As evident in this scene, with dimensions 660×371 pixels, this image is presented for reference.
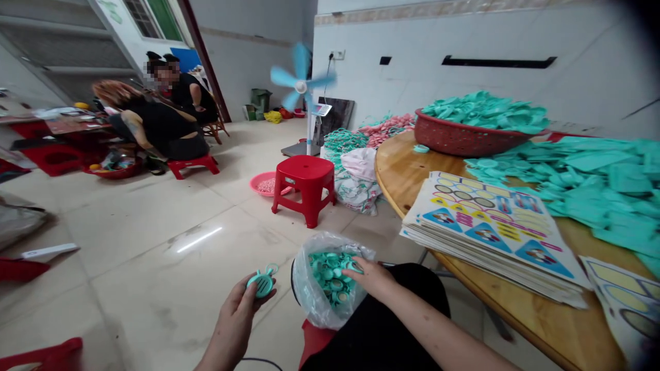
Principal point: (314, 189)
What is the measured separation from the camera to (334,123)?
189.2cm

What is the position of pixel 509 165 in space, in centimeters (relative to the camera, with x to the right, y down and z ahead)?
(60.5, -10.0, 50.2)

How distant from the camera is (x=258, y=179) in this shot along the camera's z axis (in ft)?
4.969

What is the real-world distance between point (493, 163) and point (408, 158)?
0.239 metres

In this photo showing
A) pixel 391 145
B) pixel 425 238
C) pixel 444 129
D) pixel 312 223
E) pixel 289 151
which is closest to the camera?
pixel 425 238

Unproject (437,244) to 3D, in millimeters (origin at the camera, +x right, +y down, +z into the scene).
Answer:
(199, 119, 262)

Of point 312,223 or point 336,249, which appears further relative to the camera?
point 312,223

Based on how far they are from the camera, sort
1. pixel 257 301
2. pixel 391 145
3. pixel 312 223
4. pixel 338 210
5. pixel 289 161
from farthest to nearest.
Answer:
pixel 338 210
pixel 312 223
pixel 289 161
pixel 391 145
pixel 257 301

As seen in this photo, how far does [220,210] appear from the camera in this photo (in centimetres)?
123.1

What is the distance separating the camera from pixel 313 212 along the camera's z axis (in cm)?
101.1

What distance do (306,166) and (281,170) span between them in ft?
0.488

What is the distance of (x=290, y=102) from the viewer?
3.622 ft

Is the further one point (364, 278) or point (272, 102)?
point (272, 102)

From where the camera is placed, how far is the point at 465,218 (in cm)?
28.7

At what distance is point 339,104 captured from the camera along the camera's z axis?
174.8 centimetres

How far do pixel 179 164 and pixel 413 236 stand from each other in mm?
1843

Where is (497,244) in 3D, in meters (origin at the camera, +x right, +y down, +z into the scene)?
(0.279, 0.111, 0.246)

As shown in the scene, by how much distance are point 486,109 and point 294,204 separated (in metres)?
0.924

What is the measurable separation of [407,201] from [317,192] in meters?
0.595

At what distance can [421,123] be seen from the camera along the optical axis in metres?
0.592

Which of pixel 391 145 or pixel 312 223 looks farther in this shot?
pixel 312 223

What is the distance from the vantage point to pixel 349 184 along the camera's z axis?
3.976 ft

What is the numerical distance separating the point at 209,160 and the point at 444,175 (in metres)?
1.809
